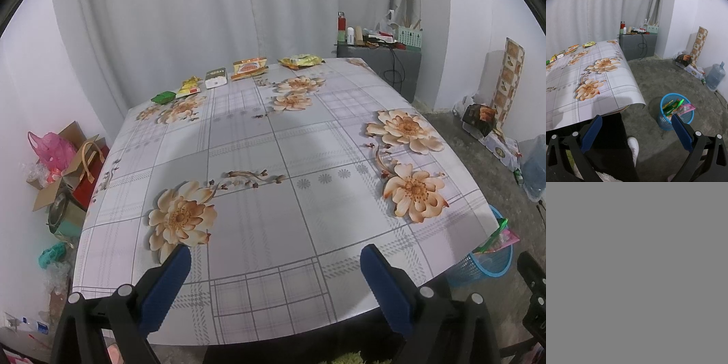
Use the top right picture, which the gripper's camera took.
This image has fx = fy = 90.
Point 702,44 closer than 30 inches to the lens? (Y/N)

N

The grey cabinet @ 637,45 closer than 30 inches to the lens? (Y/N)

N

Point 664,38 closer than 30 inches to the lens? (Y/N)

N

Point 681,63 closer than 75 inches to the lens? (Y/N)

Y

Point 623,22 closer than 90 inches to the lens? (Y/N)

Y

